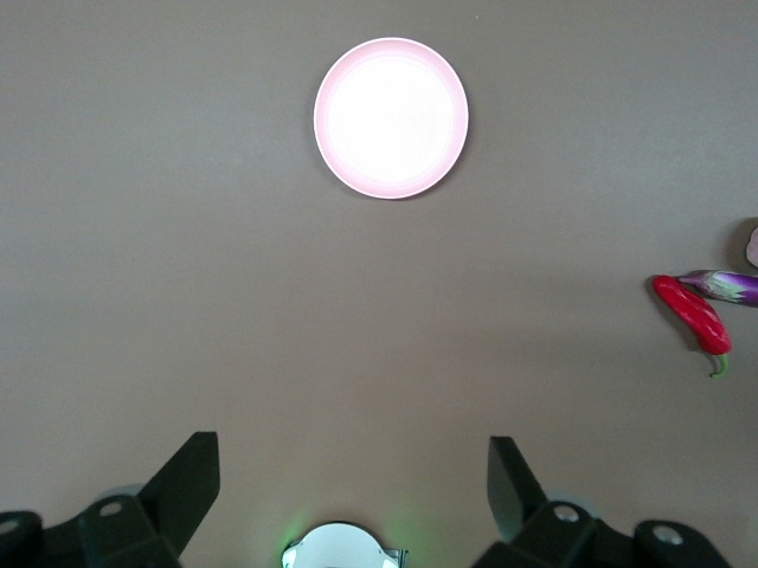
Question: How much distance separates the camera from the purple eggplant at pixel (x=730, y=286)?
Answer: 587 millimetres

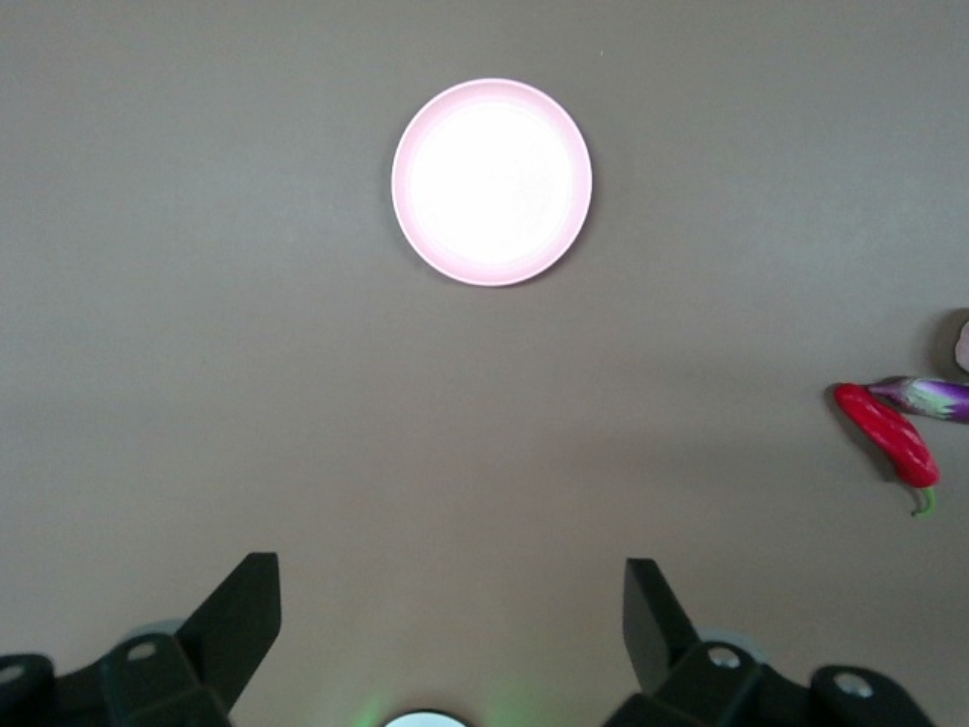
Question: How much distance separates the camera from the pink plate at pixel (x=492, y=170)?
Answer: 597 millimetres

